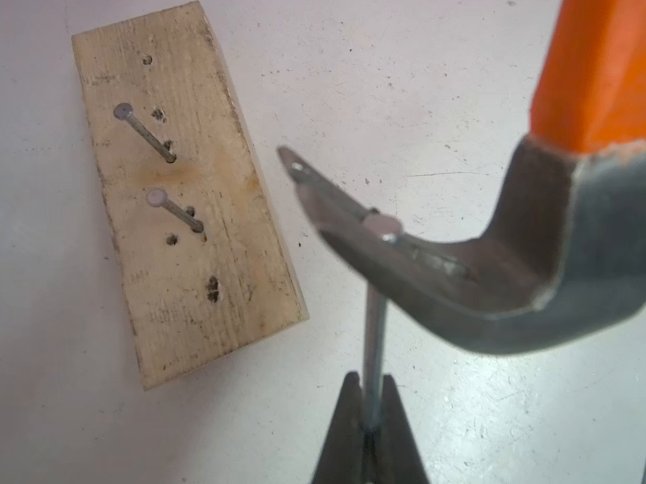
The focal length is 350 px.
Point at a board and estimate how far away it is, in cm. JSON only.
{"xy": [215, 296], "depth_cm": 17.6}
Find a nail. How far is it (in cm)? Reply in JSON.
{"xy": [125, 112], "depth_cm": 15.3}
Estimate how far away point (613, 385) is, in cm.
21.3
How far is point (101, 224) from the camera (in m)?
0.220
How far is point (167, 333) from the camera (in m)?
0.169
